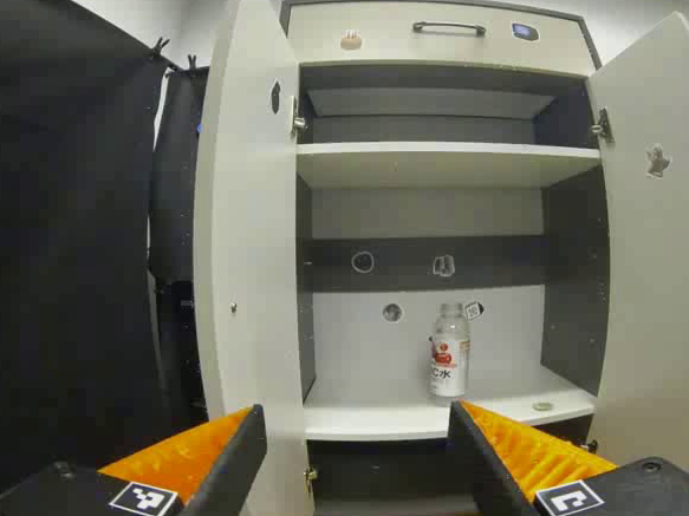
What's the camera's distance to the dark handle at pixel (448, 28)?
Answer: 44.2 cm
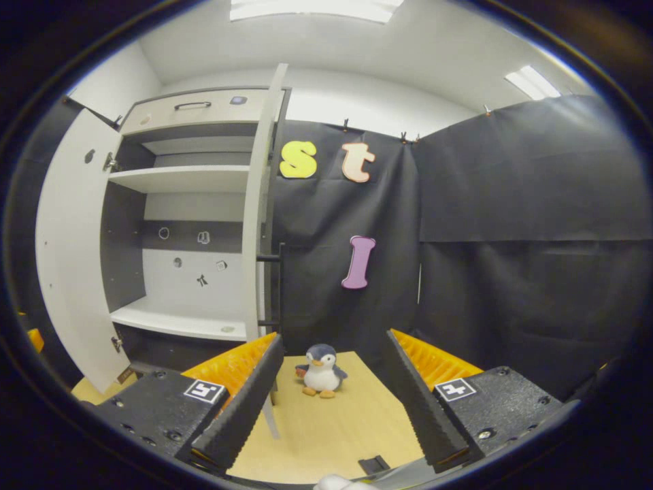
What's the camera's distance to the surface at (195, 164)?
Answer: 63.6 cm
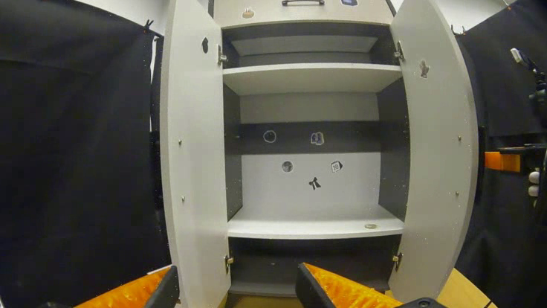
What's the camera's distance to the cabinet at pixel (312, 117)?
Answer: 75.9 cm
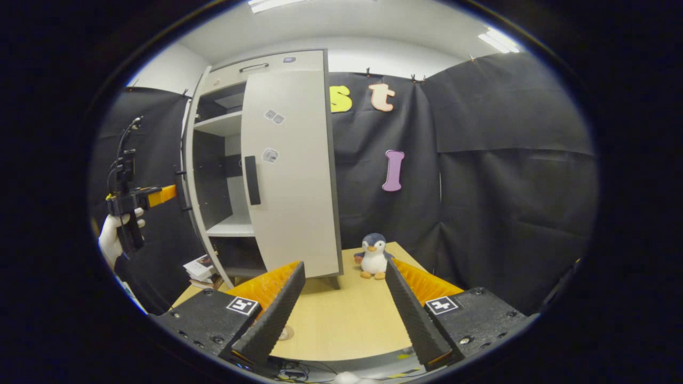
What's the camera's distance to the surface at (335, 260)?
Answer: 56.7 cm
